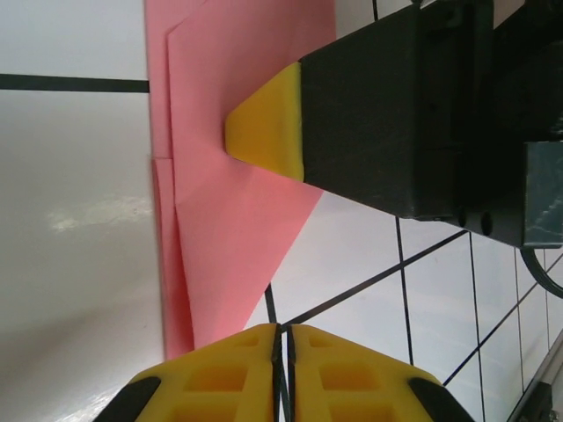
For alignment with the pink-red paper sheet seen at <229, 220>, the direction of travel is left.
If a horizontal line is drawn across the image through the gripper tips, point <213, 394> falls below it.
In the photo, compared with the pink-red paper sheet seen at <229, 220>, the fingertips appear lower.
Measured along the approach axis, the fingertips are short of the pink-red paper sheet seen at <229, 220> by 4.8 centimetres.
